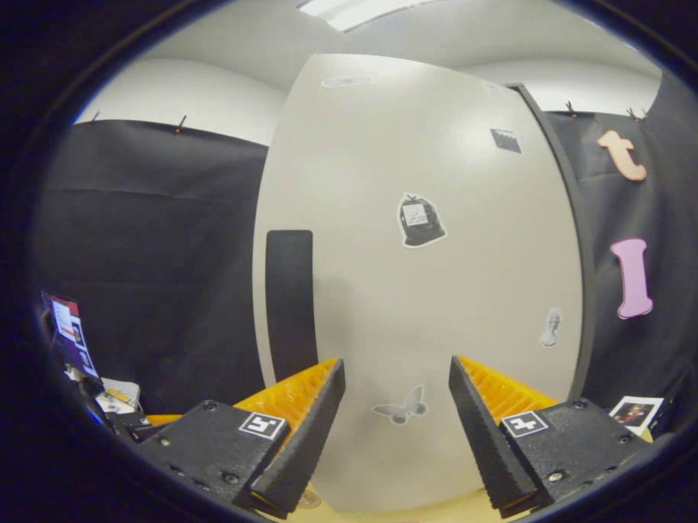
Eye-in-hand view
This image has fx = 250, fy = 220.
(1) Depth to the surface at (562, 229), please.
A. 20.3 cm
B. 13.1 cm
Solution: A
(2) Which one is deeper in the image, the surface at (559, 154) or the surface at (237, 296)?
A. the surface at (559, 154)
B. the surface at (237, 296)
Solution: B
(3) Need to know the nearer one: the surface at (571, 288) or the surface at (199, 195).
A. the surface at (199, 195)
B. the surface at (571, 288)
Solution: B
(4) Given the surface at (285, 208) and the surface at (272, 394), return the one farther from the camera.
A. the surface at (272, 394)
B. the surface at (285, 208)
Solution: B
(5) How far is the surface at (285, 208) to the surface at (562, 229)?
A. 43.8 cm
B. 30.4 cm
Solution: B
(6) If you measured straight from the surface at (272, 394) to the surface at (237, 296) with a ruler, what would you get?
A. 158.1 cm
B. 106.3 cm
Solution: B
